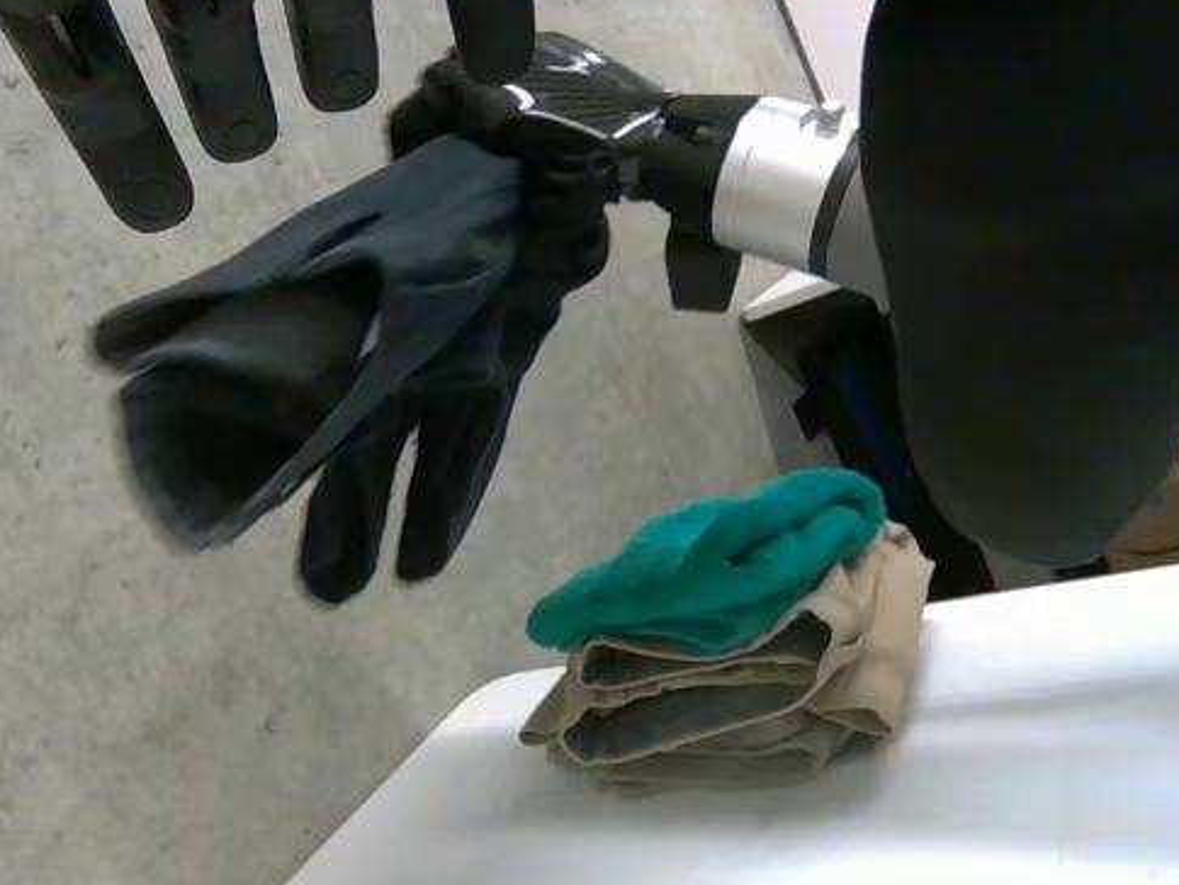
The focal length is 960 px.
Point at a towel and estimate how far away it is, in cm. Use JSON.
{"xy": [713, 570], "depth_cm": 54.2}
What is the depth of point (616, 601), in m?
0.598
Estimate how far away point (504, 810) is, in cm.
68.4
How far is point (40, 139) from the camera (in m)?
0.751
